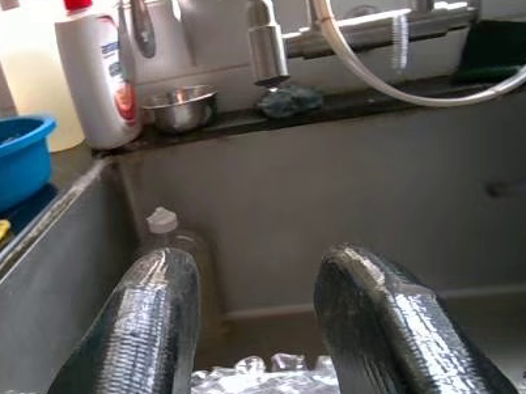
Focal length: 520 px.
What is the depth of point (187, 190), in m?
0.568
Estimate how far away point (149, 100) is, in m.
0.572
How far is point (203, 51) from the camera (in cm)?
56.1
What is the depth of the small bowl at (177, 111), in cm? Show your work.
Real size: about 6.7 cm
Edge pixels: (153, 118), (214, 101)
Size in pixels = sqrt((214 - 153)^2 + (118 - 101)^2) = 63 px
Distance from the camera = focal length * real size / size in pixels = 520 * 6.7 / 63 = 55.3 cm
